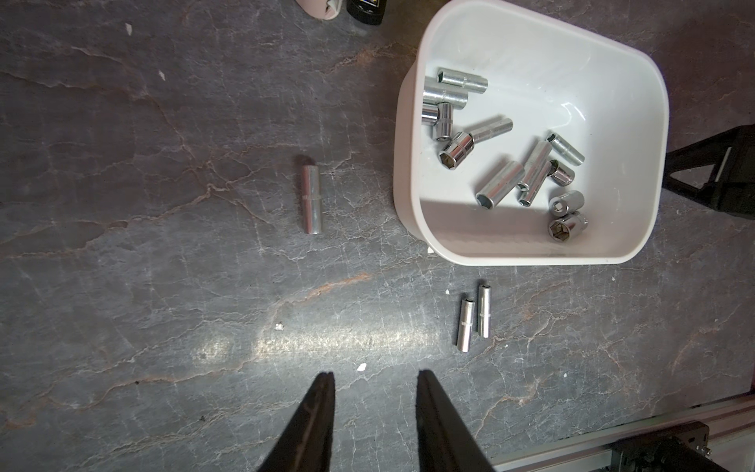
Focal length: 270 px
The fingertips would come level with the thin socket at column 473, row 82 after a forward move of 0.200 m.
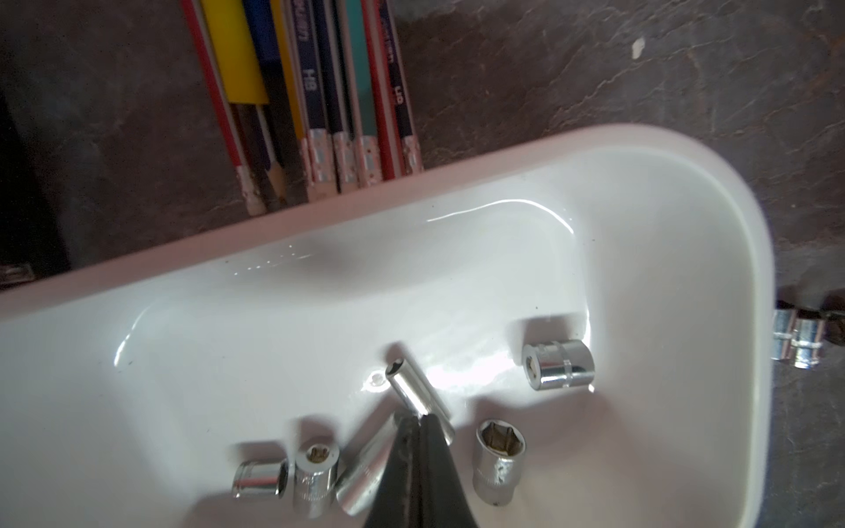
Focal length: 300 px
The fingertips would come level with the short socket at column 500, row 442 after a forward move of 0.033 m.
